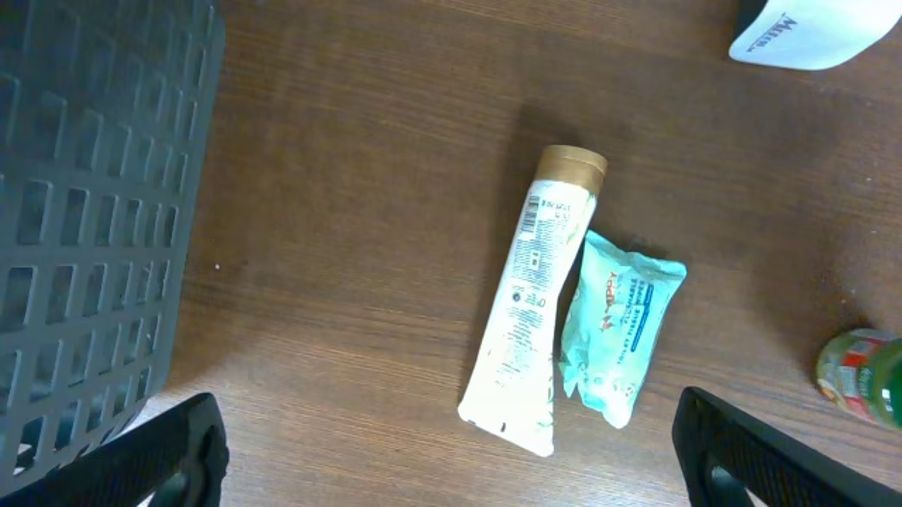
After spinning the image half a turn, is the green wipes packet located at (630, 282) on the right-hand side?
No
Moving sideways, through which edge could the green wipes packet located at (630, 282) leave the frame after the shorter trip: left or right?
Right
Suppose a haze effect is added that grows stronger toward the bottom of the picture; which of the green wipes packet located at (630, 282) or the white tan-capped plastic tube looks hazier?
The white tan-capped plastic tube
